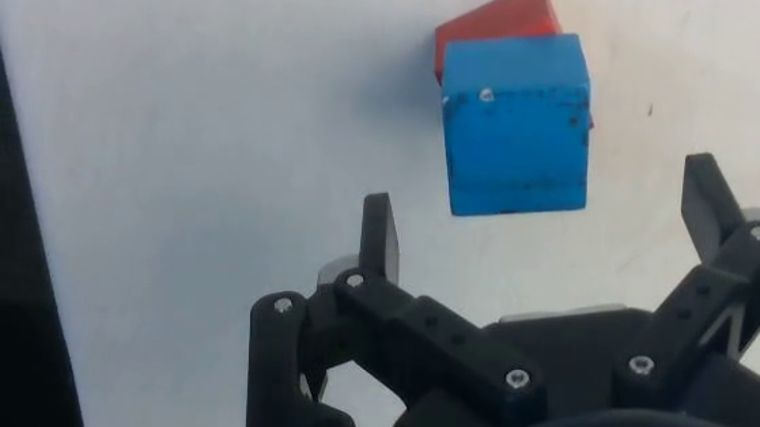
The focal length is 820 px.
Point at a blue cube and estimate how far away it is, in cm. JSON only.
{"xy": [517, 123], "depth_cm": 27.8}
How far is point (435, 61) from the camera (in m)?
0.336
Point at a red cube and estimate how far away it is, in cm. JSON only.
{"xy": [492, 25], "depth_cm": 33.0}
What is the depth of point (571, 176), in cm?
28.9
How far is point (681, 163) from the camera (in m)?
0.398
